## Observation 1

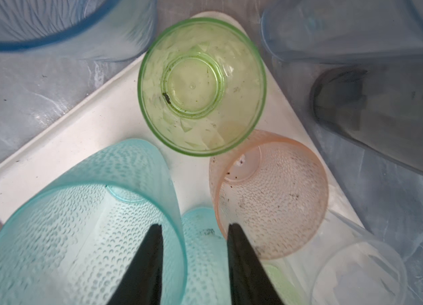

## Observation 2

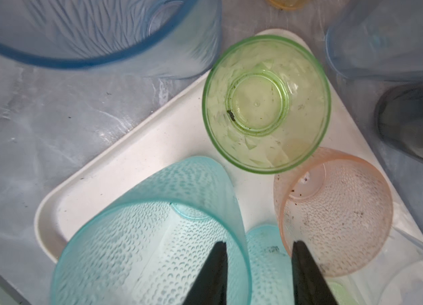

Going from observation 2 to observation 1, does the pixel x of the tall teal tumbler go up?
No.
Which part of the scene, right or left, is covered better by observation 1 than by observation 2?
Right.
